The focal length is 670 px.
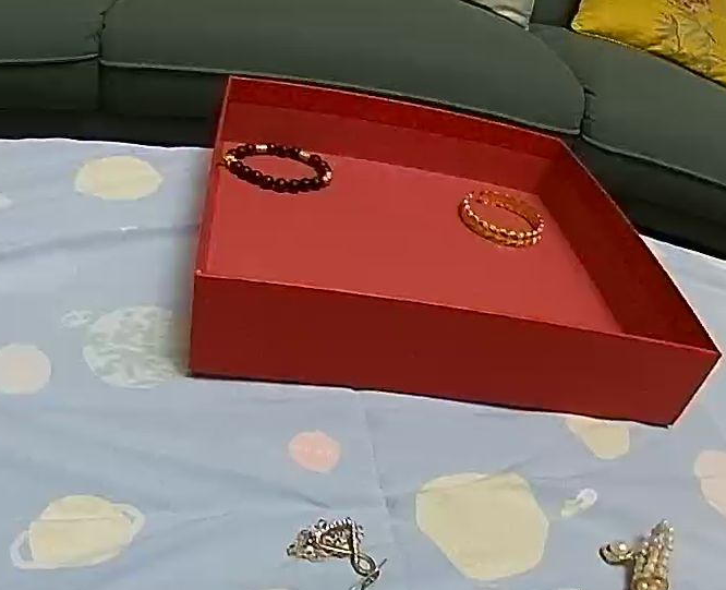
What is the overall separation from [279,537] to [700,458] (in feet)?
0.714

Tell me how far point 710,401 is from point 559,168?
201 millimetres

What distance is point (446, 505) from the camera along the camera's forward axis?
0.241m

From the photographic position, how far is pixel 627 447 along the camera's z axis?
0.967 ft

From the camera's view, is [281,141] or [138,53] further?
[138,53]

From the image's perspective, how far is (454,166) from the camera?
1.578ft

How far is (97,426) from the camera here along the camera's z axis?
23.4 cm

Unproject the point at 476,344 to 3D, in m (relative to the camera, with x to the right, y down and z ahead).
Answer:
(0.046, 0.019, 0.270)

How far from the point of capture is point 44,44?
820 mm

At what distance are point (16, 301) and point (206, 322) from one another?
10.4cm

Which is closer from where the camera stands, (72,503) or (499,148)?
(72,503)

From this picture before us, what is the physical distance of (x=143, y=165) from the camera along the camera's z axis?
0.403m

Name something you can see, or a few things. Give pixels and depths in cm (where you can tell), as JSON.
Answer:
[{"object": "gold bangle", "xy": [503, 218]}, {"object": "dark beaded bracelet", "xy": [279, 164]}, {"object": "red tray", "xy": [446, 344], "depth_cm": 26.9}]

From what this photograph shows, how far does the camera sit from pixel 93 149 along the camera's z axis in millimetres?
412

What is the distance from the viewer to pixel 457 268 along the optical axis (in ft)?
1.259

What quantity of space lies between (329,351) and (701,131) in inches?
39.65

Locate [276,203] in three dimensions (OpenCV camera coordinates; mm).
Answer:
(-50, -55, 396)

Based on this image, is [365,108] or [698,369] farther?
[365,108]
